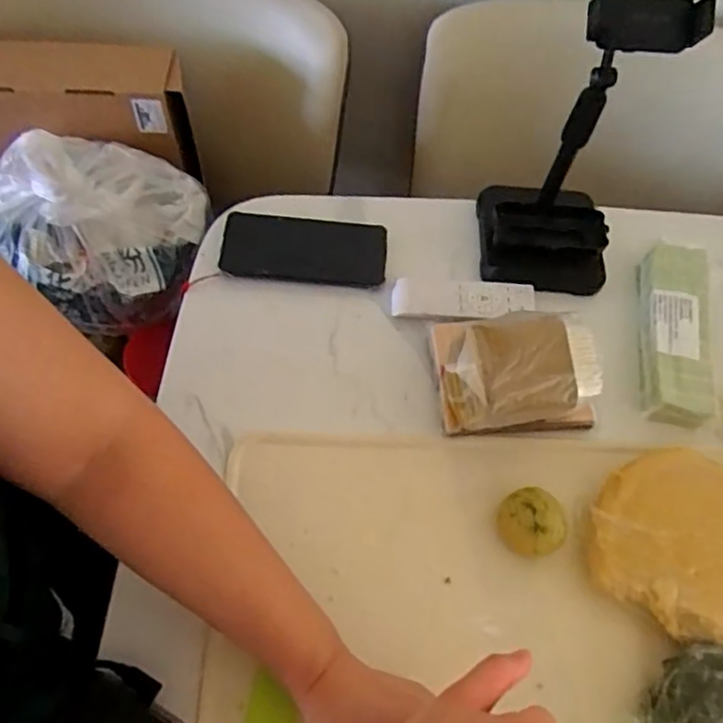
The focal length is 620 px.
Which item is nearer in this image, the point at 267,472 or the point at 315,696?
the point at 315,696

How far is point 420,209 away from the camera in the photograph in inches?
25.39

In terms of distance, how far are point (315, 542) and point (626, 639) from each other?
245 mm

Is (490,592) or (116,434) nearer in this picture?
(116,434)

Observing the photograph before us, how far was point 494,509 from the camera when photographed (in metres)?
0.511

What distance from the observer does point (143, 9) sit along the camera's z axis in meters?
0.718

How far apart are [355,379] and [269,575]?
8.34 inches

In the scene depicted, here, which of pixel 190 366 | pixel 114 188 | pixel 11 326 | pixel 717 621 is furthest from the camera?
pixel 114 188

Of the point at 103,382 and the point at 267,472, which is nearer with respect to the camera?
the point at 103,382

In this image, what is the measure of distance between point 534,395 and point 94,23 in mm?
649

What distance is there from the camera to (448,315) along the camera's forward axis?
0.581m

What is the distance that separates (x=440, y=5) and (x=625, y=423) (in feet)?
1.603

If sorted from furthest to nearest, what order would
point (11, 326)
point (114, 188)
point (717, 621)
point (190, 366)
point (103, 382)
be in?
point (114, 188)
point (190, 366)
point (717, 621)
point (103, 382)
point (11, 326)

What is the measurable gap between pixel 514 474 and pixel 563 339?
126 millimetres

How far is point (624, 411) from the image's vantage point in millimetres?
567

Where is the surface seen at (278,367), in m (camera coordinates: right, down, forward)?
(-0.077, 0.006, 0.568)

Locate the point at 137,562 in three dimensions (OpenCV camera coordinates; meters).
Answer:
(-0.142, 0.128, 0.391)

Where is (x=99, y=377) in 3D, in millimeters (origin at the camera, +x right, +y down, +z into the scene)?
(-156, 10, 366)

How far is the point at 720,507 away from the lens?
48.2 cm

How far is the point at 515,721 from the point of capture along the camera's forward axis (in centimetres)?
31.0

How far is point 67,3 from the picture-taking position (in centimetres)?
70.2

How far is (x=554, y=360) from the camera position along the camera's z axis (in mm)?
471

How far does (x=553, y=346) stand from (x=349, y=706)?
0.291 m
